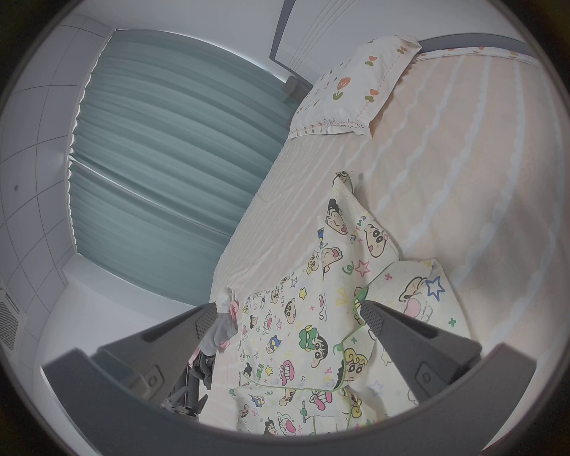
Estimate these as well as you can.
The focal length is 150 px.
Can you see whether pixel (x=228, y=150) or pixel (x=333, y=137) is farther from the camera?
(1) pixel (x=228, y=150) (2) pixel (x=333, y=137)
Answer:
(1) pixel (x=228, y=150)
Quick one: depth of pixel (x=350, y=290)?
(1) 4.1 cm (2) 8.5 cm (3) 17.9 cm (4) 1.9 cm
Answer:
(3) 17.9 cm
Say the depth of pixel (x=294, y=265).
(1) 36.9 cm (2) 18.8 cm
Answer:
(1) 36.9 cm
